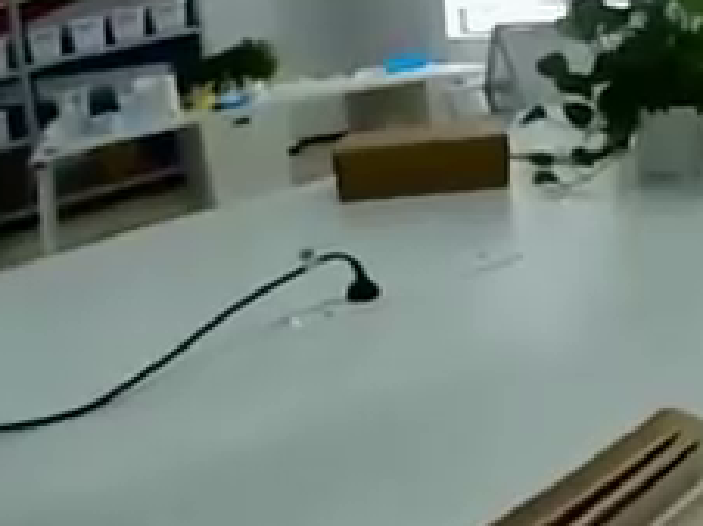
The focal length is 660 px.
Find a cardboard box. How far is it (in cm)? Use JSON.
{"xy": [449, 157], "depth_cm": 110.0}
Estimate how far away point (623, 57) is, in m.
1.032
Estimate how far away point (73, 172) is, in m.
4.712
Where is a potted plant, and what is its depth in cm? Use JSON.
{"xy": [670, 63], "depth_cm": 99.2}
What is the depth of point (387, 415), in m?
0.525
